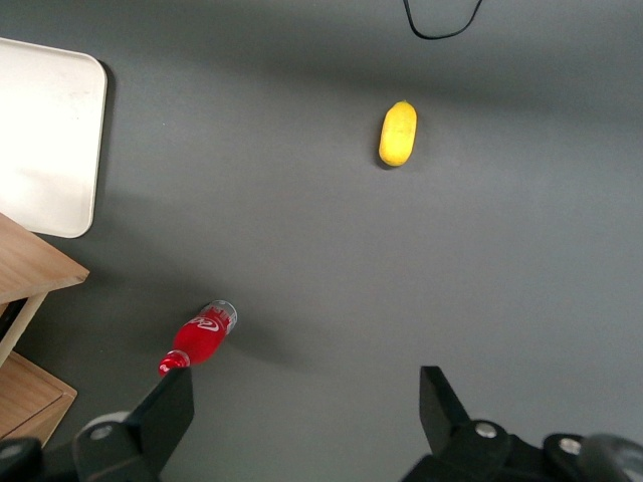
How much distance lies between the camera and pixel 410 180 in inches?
22.67

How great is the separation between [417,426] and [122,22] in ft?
2.49

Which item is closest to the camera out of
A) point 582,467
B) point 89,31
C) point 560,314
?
point 582,467

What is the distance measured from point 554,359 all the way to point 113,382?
70.7 centimetres

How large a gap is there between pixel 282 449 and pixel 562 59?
736mm

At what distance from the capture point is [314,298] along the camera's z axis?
1.964ft

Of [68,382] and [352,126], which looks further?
[68,382]

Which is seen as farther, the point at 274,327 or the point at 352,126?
the point at 274,327

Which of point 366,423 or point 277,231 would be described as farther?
point 366,423

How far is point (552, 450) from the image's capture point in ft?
0.29

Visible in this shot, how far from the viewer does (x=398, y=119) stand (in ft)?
1.71

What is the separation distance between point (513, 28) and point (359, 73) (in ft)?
0.75

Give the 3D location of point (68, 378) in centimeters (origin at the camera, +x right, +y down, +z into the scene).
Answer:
(-41.5, 22.1, 61.8)

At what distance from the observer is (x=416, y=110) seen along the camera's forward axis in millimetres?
563

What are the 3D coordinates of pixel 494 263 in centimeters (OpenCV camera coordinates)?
(25.8, 3.4, 59.1)

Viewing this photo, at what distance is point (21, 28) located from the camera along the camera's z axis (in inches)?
21.61

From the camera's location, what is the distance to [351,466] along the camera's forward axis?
635mm

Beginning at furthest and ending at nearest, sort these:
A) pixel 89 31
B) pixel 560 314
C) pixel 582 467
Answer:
1. pixel 560 314
2. pixel 89 31
3. pixel 582 467

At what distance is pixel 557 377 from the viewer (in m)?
0.61

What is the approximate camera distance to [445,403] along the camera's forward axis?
111 mm

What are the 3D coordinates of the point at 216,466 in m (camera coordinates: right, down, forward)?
(-0.182, 0.373, 0.635)

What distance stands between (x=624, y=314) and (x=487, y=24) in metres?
0.49

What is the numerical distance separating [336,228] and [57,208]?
423mm
